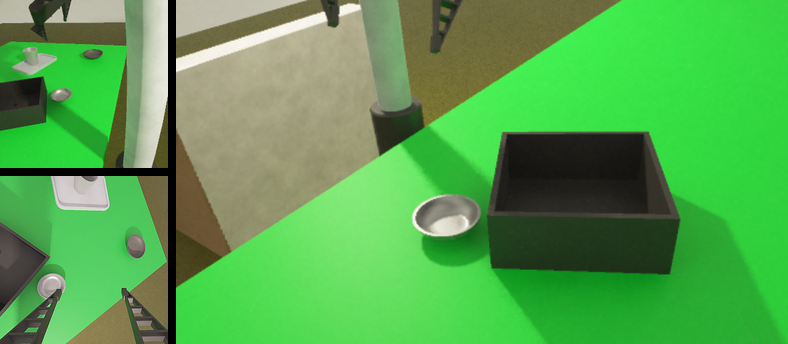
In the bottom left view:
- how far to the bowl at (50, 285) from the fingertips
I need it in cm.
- Approximately 24.3 cm.
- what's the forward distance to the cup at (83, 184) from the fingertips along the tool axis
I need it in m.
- Approximately 0.300 m.
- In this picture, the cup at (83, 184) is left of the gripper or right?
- Left.
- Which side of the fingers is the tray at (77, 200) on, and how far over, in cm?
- Left: 6.5 cm.
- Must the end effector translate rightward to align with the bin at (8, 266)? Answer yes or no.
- No.
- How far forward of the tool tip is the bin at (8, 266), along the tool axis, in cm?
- Approximately 14.8 cm.
